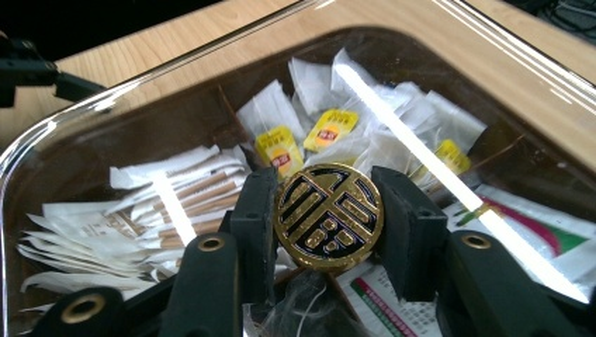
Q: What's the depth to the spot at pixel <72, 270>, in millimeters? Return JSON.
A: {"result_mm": 139}
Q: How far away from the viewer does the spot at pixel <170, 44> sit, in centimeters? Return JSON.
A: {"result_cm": 32.0}
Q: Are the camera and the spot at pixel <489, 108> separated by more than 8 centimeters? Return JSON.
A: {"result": true}
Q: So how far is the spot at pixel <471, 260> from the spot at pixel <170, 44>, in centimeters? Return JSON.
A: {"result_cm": 34.3}
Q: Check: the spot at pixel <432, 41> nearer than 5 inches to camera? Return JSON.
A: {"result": false}
